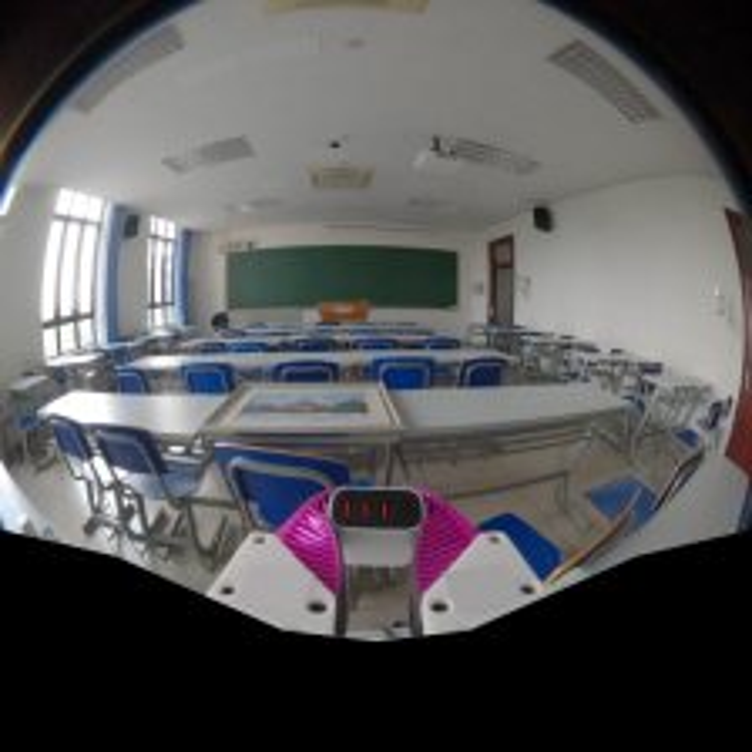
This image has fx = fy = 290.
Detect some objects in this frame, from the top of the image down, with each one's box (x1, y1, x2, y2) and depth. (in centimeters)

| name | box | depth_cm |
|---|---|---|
| white projector | [416, 151, 463, 175] | 243.4 |
| black speaker | [534, 208, 554, 232] | 395.3 |
| blue curtain | [175, 228, 191, 326] | 502.7 |
| brown door | [487, 235, 514, 326] | 577.7 |
| green chalkboard | [225, 245, 457, 309] | 660.6 |
| wooden podium | [319, 302, 369, 322] | 519.3 |
| blue chair | [373, 356, 436, 389] | 172.8 |
| blue chair | [272, 359, 339, 383] | 156.8 |
| blue chair | [457, 359, 507, 389] | 177.4 |
| blue chair | [181, 363, 235, 396] | 162.4 |
| blue chair | [114, 366, 151, 393] | 140.5 |
| blue chair | [477, 514, 561, 581] | 66.7 |

